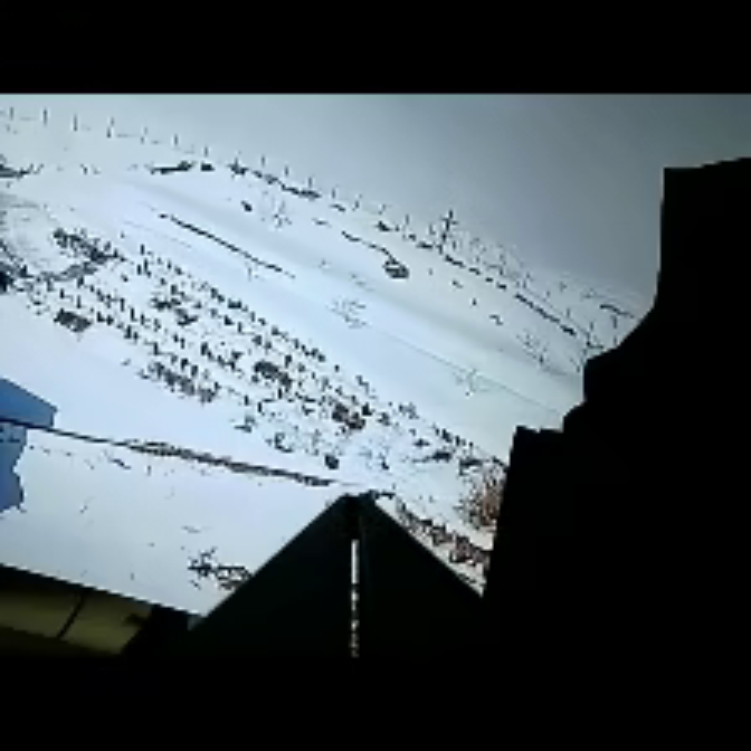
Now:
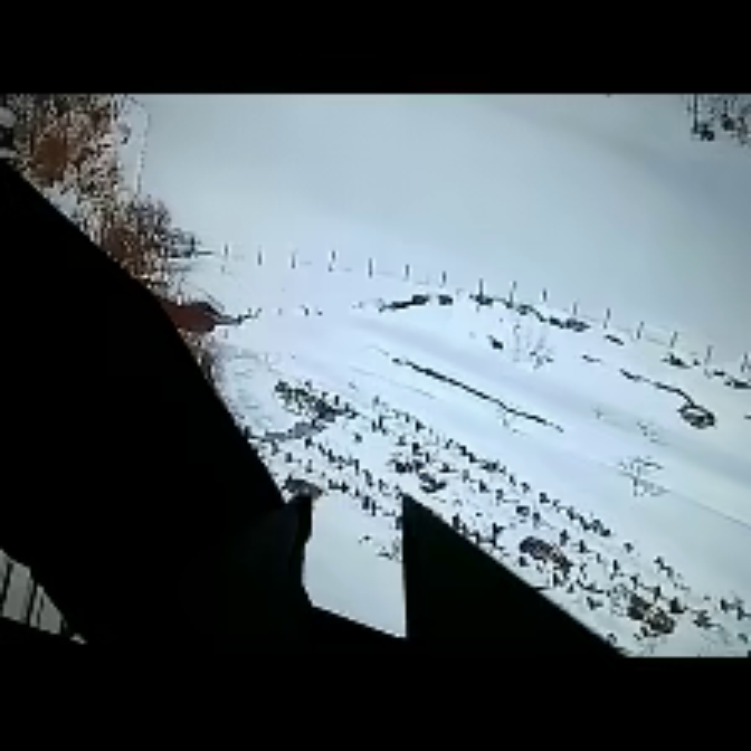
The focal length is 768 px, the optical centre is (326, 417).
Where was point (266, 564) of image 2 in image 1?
on the gripper
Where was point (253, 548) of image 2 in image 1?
on the gripper
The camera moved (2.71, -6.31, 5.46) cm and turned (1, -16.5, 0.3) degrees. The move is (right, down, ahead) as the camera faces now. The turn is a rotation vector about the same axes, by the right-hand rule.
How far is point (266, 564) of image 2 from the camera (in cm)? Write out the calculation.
Same point in image 1: it moves with the camera, so can't triangulate
Depth: about 15.6 cm
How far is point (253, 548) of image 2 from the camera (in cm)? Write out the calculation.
Same point in image 1: it moves with the camera, so can't triangulate
Depth: about 16.4 cm
